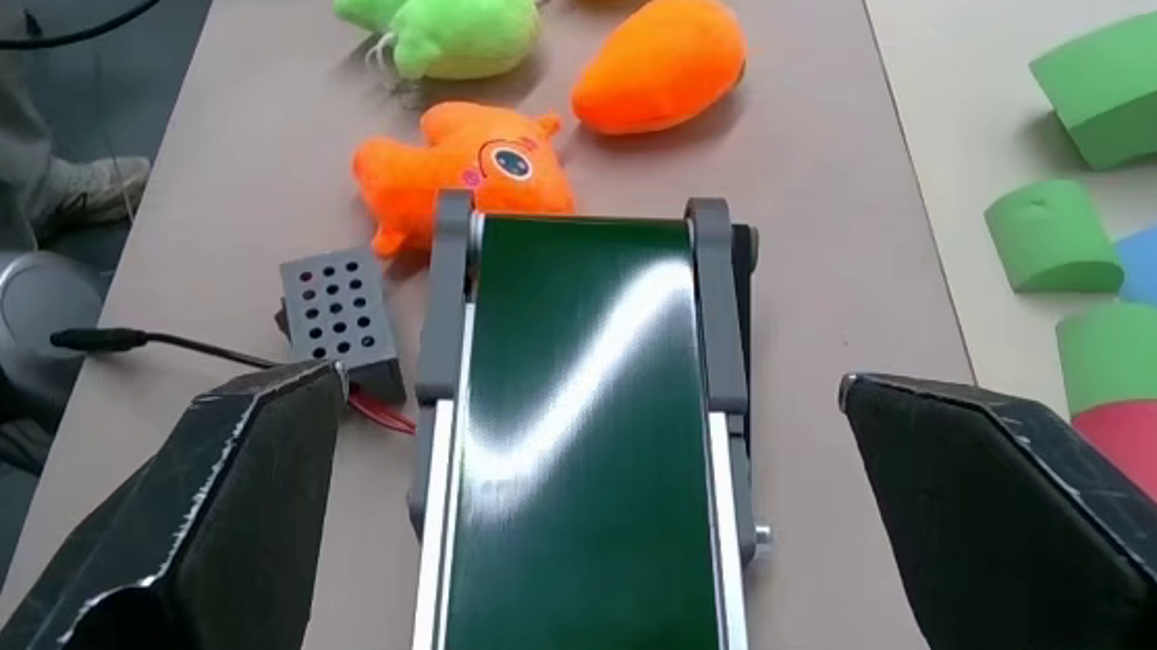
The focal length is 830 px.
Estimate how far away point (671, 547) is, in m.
0.234
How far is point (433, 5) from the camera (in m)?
0.399
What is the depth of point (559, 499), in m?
0.242
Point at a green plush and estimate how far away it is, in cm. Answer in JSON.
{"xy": [458, 19], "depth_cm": 39.8}
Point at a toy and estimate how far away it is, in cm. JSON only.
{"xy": [487, 150], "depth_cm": 34.9}
